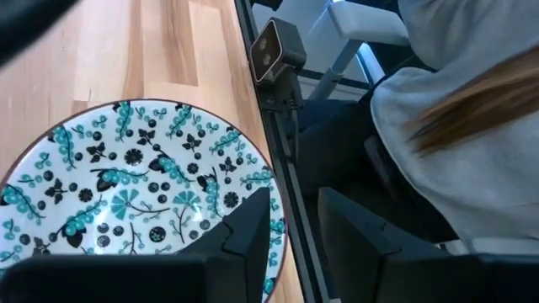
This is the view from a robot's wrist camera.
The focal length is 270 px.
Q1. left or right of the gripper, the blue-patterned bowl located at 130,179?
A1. left

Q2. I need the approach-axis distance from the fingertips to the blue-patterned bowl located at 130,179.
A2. 3.3 centimeters

